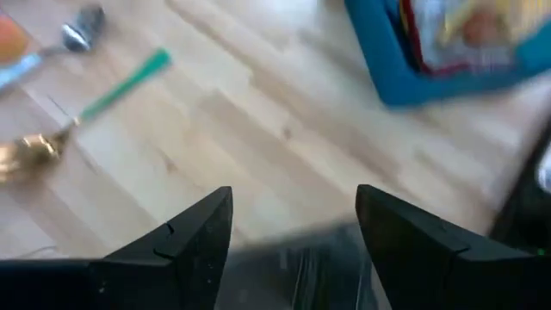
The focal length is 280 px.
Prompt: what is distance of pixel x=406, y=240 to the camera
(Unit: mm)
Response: 74 millimeters

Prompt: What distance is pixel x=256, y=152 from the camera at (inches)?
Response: 11.1 inches

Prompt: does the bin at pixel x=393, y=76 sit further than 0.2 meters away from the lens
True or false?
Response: true

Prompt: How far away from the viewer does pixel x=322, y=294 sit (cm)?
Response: 24.1 centimeters

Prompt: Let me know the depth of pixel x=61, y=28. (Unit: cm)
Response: 31.8 centimeters

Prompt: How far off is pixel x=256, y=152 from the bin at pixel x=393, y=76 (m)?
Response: 0.150 meters

